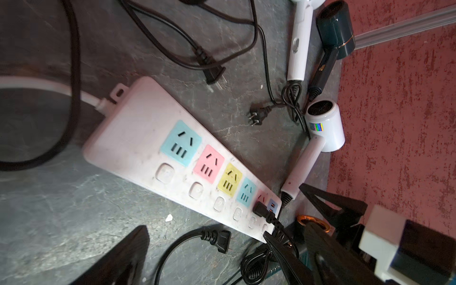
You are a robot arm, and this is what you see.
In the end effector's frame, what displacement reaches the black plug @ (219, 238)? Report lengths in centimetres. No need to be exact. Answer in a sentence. To bring the fingertips to the black plug @ (219, 238), the gripper must move 1 cm to the left, 13 cm down and 8 cm forward.
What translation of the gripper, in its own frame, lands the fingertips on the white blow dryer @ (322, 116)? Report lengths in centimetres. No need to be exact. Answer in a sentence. Move 22 cm to the right, 3 cm down and 29 cm forward.
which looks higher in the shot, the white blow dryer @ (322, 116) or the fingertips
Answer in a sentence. In the shot, the white blow dryer @ (322, 116) appears higher than the fingertips.
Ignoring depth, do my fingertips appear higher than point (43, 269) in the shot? Yes.
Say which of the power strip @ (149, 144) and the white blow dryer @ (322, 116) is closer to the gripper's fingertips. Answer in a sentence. In the comparison of the power strip @ (149, 144) and the white blow dryer @ (322, 116), the gripper's nearest is the power strip.
